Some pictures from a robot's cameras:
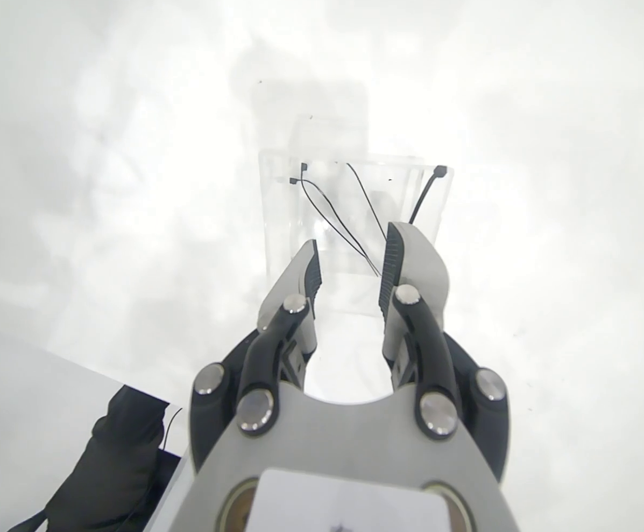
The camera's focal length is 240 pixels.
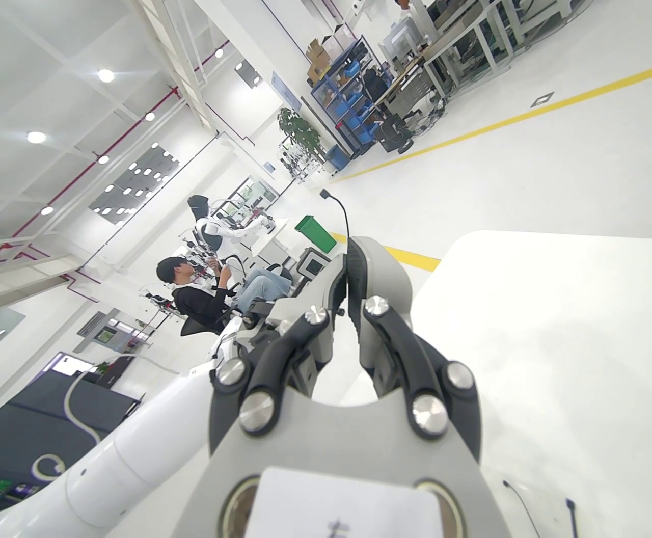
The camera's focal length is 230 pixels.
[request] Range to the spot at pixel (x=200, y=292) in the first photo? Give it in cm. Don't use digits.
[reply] Twenty-two centimetres
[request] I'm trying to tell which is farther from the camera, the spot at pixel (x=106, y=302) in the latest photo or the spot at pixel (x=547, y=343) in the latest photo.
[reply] The spot at pixel (x=106, y=302) in the latest photo
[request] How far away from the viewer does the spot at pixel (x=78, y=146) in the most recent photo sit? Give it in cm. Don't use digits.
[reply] Four hundred twenty-three centimetres
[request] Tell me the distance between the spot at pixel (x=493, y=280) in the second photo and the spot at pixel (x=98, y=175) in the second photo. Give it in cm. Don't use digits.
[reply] Seven hundred twenty centimetres
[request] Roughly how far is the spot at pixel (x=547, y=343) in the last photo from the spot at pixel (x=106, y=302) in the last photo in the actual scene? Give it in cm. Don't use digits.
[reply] Seven hundred forty centimetres
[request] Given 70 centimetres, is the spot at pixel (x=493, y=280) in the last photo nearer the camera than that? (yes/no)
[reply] Yes
